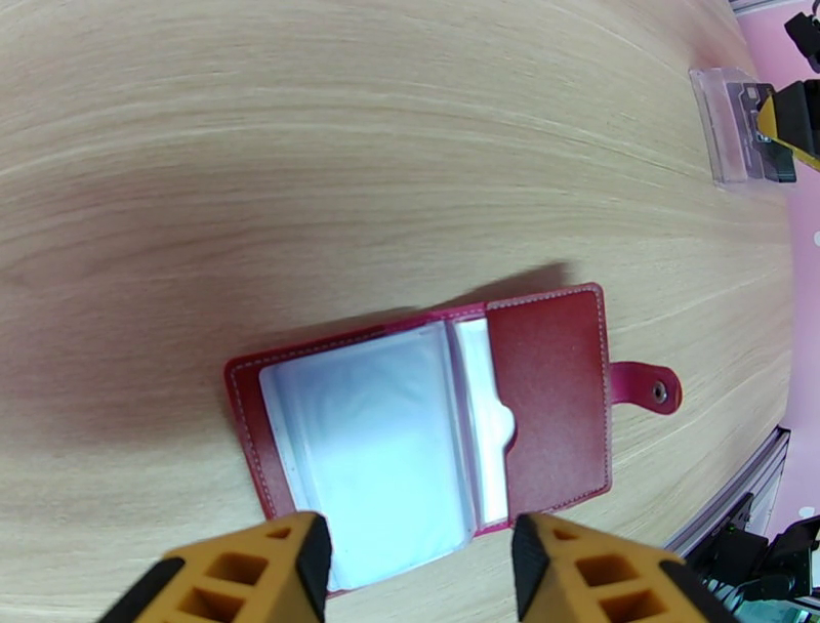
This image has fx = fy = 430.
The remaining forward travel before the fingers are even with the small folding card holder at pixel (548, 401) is 8.4 centimetres.
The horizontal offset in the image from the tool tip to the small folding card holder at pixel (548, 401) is 5.6 centimetres right.
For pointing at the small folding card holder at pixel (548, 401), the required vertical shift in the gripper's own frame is down.
